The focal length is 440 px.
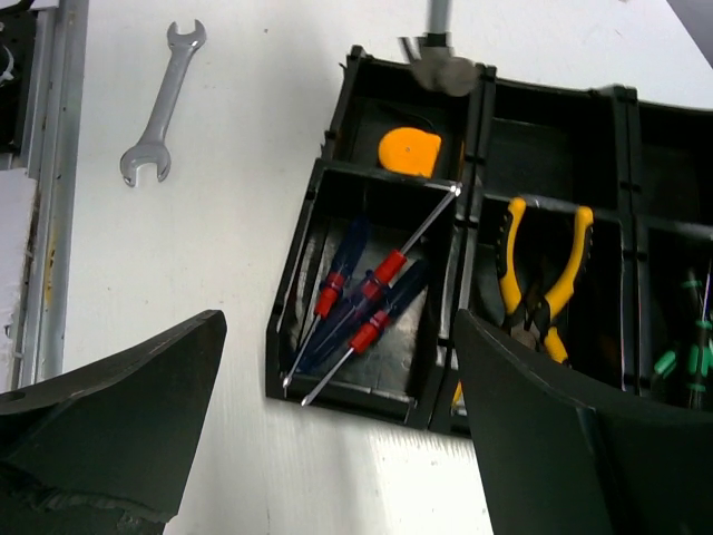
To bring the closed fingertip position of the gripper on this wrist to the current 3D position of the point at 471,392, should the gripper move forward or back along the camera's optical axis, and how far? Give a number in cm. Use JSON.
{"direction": "back", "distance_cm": 2.0}

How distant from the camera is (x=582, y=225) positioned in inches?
12.06

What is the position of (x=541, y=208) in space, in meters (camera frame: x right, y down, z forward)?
(0.137, -0.048, 0.321)

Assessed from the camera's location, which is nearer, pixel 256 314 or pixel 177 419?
pixel 177 419

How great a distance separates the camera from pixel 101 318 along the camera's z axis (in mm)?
374

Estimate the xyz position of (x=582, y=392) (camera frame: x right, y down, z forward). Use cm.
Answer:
(4.2, 2.2, 8.1)

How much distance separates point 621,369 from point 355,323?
180mm

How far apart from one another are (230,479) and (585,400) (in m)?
0.31

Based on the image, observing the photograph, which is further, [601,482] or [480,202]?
[480,202]

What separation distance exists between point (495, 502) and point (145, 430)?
8.6 centimetres

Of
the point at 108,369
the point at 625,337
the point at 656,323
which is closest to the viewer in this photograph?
the point at 108,369

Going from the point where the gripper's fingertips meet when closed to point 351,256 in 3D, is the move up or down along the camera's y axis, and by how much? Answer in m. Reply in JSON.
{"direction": "up", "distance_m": 0.031}

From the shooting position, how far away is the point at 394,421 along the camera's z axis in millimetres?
312

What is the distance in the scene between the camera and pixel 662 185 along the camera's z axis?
42.6 centimetres

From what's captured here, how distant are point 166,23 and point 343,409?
0.49m

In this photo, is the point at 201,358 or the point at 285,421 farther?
the point at 285,421

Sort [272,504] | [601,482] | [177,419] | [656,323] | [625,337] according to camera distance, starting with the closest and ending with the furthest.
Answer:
[601,482]
[177,419]
[625,337]
[272,504]
[656,323]

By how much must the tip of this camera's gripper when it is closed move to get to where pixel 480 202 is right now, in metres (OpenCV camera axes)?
(0.097, -0.069, 0.171)

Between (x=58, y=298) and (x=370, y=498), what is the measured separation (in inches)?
12.45

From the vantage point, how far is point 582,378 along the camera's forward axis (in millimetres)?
91

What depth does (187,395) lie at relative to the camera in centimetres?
12.0

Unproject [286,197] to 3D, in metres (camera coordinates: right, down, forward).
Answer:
(-0.067, -0.074, 0.421)

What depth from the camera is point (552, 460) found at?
7.7cm

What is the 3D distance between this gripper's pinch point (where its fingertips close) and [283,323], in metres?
0.15

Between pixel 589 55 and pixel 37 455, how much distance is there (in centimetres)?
60.4

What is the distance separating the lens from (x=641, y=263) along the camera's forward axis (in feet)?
0.99

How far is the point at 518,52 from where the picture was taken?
0.50 meters
